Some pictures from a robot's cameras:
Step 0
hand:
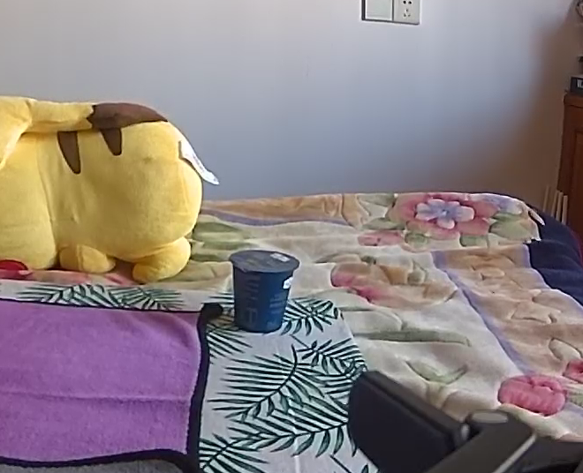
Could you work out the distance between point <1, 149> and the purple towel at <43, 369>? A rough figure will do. 37 cm
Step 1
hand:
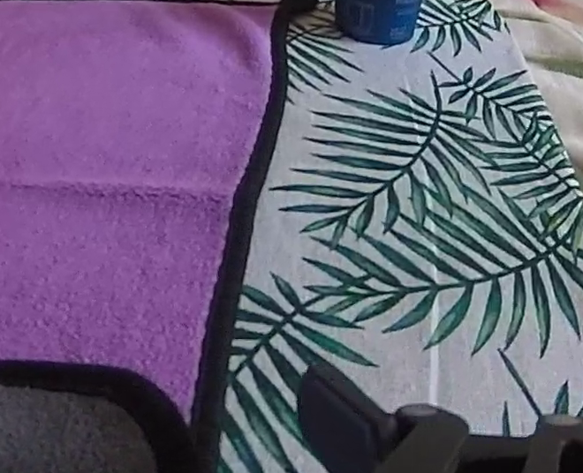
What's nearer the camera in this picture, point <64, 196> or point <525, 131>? Point <64, 196>
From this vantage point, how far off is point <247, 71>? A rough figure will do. 32 cm
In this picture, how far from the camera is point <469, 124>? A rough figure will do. 31 cm
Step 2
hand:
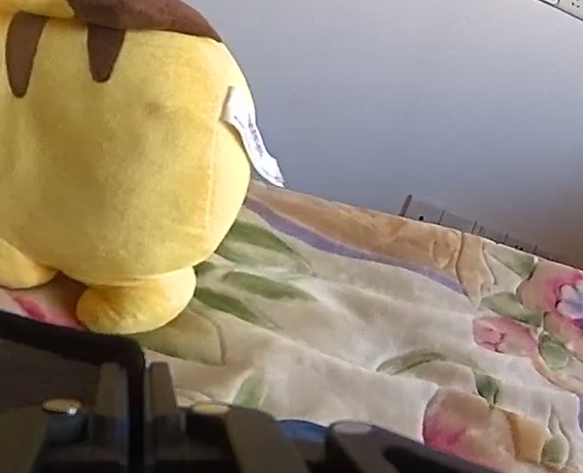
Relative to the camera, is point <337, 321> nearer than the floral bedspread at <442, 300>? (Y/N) Y
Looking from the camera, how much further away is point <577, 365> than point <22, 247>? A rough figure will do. 19 cm
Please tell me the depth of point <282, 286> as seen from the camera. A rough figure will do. 54 cm
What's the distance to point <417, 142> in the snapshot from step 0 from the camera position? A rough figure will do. 186 cm
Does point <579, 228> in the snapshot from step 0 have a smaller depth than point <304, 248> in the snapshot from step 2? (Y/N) N
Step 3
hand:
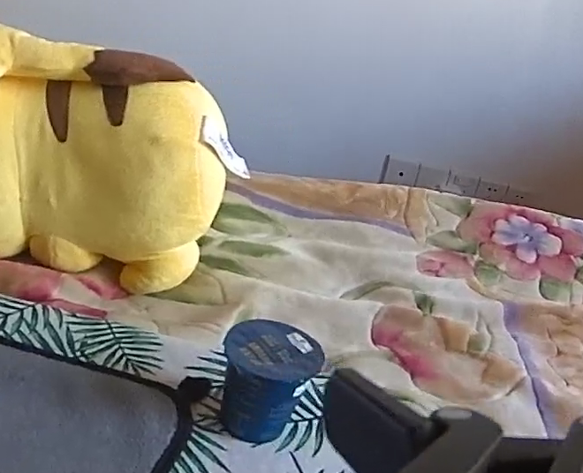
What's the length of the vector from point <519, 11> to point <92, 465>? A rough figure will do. 147 cm
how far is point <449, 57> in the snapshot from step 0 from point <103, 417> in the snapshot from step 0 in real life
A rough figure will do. 162 cm
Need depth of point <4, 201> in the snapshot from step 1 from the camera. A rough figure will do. 24 cm
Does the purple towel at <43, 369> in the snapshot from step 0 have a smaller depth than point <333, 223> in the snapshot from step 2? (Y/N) Y
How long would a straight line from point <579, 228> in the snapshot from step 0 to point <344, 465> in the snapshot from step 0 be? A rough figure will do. 160 cm
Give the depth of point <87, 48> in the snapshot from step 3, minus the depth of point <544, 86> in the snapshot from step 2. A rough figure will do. -75 cm
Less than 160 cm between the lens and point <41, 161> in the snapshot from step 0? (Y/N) Y
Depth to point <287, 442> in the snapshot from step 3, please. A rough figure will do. 45 cm
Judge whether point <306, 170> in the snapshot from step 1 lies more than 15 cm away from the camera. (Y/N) Y
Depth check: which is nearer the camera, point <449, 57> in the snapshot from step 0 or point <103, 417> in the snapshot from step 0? Point <103, 417> in the snapshot from step 0
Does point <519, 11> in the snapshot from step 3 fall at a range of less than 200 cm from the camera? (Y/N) Y
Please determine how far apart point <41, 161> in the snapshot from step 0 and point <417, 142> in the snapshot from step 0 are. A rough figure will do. 129 cm
